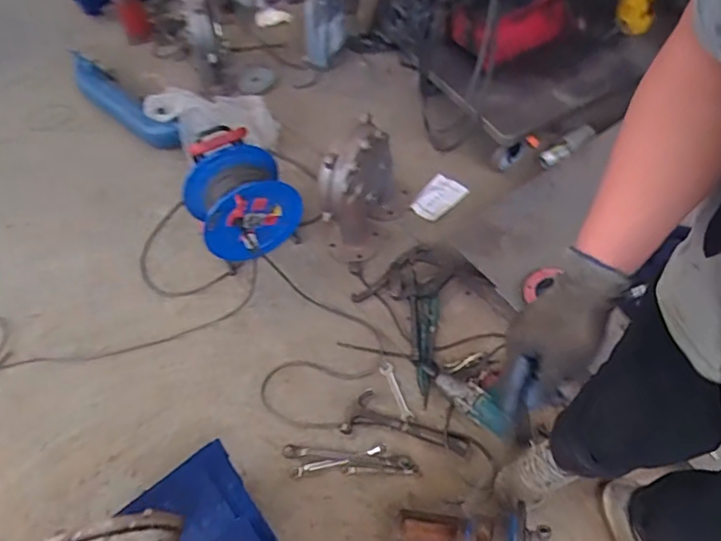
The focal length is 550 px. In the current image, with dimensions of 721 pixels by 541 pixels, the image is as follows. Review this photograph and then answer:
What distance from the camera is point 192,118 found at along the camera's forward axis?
6.052 feet

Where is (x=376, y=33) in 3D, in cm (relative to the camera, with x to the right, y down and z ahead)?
(7.2, -109.1, 251.7)

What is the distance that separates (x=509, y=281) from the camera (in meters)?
1.621

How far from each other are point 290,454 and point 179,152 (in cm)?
118.7

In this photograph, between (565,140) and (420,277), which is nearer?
(420,277)

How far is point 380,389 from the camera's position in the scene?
1.442m

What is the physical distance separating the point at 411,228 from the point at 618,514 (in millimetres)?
963

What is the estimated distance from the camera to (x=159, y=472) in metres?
1.378

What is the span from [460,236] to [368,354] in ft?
1.579

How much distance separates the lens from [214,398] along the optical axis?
58.02 inches

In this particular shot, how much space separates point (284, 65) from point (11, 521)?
1.884m

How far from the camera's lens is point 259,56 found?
2576mm

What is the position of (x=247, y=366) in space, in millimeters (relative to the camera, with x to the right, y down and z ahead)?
(-312, 266, 1510)

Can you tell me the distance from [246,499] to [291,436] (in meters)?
0.262

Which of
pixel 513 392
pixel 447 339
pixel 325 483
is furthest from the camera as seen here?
pixel 447 339

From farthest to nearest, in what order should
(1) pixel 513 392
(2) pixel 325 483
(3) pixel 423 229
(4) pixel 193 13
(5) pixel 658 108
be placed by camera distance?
1. (4) pixel 193 13
2. (3) pixel 423 229
3. (2) pixel 325 483
4. (1) pixel 513 392
5. (5) pixel 658 108

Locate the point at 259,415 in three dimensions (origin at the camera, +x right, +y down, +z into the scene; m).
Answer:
(-0.265, 0.380, 1.433)

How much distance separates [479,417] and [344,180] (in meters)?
0.725

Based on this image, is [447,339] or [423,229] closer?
[447,339]

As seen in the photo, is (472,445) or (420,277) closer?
(472,445)

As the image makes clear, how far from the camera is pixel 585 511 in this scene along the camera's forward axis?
4.288 ft

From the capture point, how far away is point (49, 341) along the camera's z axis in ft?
5.266

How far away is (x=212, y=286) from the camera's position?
5.450 feet
